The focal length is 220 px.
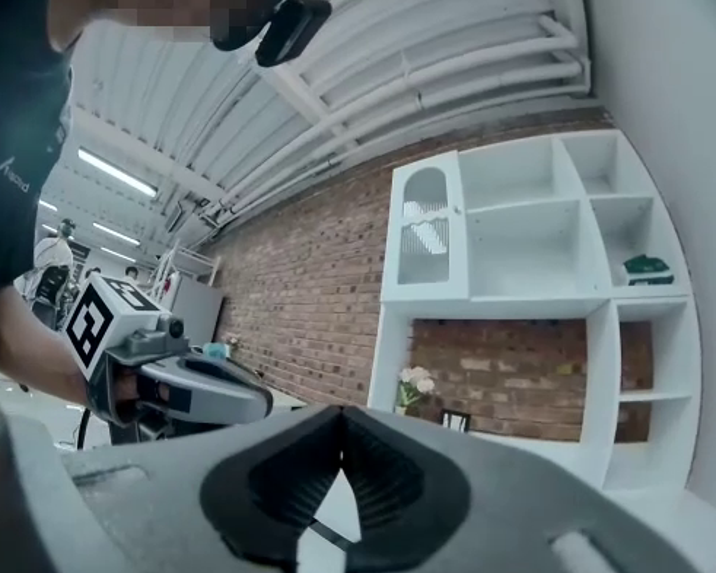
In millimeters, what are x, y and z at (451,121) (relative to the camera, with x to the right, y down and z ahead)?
(672, -1165, 1300)

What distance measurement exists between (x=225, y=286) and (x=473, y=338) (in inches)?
105.78

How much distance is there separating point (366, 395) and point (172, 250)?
292.0cm

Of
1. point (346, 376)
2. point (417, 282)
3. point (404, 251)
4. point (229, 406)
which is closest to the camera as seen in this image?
point (229, 406)

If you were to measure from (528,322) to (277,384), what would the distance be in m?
1.52

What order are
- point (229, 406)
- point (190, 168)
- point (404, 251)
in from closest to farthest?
point (229, 406) → point (404, 251) → point (190, 168)

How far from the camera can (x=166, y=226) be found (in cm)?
338.8

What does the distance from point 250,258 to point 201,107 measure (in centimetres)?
173.7

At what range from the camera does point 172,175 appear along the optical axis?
7.658 feet

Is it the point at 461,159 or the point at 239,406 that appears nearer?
the point at 239,406

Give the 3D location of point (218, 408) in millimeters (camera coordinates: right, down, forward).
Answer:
(-106, 93, 135)

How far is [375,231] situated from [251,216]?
2145 millimetres

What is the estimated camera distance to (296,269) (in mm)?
1743

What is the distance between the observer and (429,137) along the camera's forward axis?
144.5 cm

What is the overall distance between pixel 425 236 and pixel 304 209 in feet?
5.04

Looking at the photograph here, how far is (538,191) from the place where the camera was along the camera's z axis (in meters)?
0.83

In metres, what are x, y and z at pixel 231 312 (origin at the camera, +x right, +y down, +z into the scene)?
(-1.376, 0.284, 2.164)

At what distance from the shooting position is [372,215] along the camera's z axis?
4.845ft

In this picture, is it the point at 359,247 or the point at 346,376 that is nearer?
the point at 346,376

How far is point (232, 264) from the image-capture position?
255.9 centimetres

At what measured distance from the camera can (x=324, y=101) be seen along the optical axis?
1585 mm

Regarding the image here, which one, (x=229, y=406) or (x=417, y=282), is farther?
(x=417, y=282)

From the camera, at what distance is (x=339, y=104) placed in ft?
5.18
